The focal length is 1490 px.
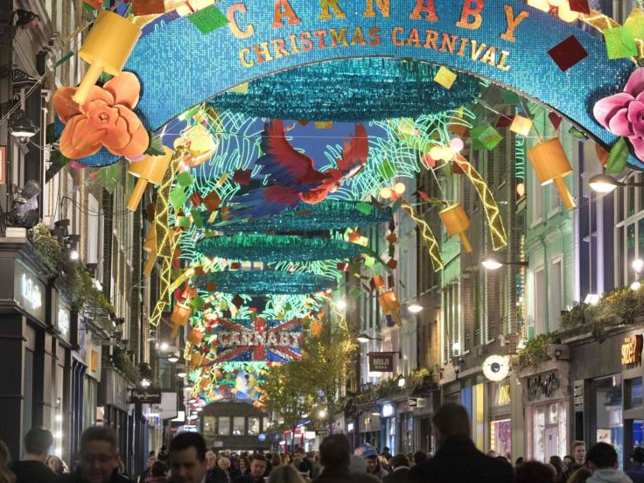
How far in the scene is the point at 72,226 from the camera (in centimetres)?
3294

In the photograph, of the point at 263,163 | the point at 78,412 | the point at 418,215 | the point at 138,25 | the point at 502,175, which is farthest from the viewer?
the point at 418,215

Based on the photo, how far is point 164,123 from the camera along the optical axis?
794 inches

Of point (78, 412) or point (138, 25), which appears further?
point (78, 412)

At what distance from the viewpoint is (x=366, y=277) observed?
5101cm

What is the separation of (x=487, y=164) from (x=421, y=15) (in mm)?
24048

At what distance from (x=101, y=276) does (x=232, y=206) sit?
25.9 feet

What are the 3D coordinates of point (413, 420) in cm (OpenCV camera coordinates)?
(370, 723, 6036)

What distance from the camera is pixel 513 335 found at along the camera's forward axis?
131ft

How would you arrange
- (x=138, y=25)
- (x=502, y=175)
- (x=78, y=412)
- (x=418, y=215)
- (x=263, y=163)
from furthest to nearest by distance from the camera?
(x=418, y=215) → (x=502, y=175) → (x=78, y=412) → (x=263, y=163) → (x=138, y=25)

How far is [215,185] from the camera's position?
33404mm

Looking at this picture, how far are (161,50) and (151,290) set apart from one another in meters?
56.7

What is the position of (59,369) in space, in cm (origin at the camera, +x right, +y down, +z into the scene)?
(-534, 260, 3047)

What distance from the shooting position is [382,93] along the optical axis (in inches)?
908

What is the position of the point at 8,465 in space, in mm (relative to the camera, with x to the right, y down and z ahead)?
(-2082, 1484, 9965)

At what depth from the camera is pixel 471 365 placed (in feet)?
153

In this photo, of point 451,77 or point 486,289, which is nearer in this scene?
point 451,77

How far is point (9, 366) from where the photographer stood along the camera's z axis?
956 inches

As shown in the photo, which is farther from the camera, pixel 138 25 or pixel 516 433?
pixel 516 433

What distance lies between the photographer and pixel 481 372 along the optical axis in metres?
44.7

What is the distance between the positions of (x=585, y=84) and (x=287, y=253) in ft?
65.5

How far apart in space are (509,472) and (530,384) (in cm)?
3018

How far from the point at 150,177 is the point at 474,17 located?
4.91m
